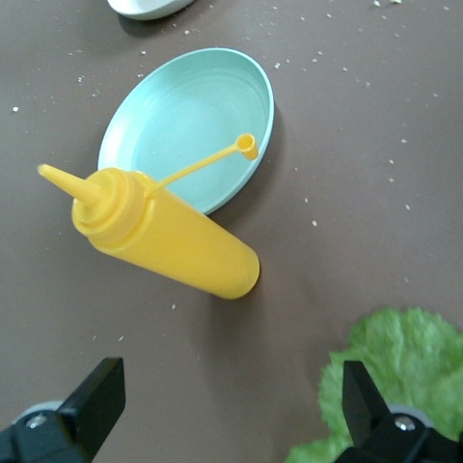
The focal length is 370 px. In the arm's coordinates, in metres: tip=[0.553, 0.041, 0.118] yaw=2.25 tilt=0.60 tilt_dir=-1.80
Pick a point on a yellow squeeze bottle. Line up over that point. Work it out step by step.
Yellow squeeze bottle: at (129, 216)
Going straight down, the gripper lands at: (310, 367)
Error right in the image ~ -0.043 m
Error up in the image ~ 0.069 m
Image right, in the arm's axes = (cos(yaw), sin(yaw)) = (cos(2.25), sin(2.25)) = (-0.628, 0.778)
Image up, in the arm's axes = (-sin(yaw), cos(yaw)) = (-0.778, -0.628)
Move = error right * image right + error up * image up = -0.043 * (-0.628, 0.778) + 0.069 * (-0.778, -0.628) = (-0.027, -0.077) m
Target = tip + move = (0.553, 0.041) + (-0.027, -0.077) = (0.526, -0.036) m
Distance to move = sqrt((-0.027)**2 + (-0.077)**2) = 0.082 m
Lined up already (within 0.02 m)? 0.082 >= 0.02, so no
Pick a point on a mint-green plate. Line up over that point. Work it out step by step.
Mint-green plate: at (208, 95)
Going straight down, the gripper lands at: (310, 367)
Error right in the image ~ -0.092 m
Error up in the image ~ 0.268 m
Image right, in the arm's axes = (cos(yaw), sin(yaw)) = (cos(2.25), sin(2.25)) = (-0.628, 0.778)
Image up, in the arm's axes = (-sin(yaw), cos(yaw)) = (-0.778, -0.628)
Move = error right * image right + error up * image up = -0.092 * (-0.628, 0.778) + 0.268 * (-0.778, -0.628) = (-0.151, -0.240) m
Target = tip + move = (0.553, 0.041) + (-0.151, -0.240) = (0.402, -0.199) m
Distance to move = sqrt((-0.151)**2 + (-0.240)**2) = 0.284 m
Lined up already (within 0.02 m)? 0.284 >= 0.02, so no
